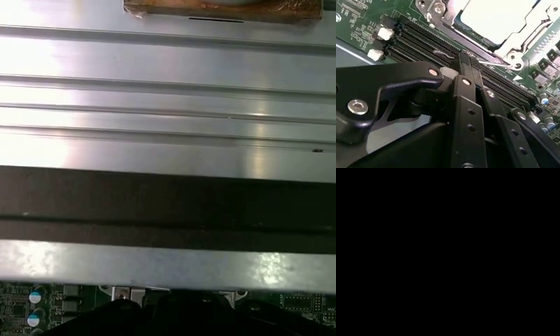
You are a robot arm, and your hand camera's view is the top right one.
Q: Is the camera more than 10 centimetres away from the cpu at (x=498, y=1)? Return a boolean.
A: True
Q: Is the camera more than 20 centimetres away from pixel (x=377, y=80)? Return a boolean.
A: False
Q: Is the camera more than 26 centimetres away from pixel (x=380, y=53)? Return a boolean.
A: False
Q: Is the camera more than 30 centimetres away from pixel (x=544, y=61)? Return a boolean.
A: False
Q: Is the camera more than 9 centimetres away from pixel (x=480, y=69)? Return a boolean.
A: True
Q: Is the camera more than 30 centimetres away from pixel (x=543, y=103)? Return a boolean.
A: False
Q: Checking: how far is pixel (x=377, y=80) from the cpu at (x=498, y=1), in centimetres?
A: Approx. 10.7 centimetres.
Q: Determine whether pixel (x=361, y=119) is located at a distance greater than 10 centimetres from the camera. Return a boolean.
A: False
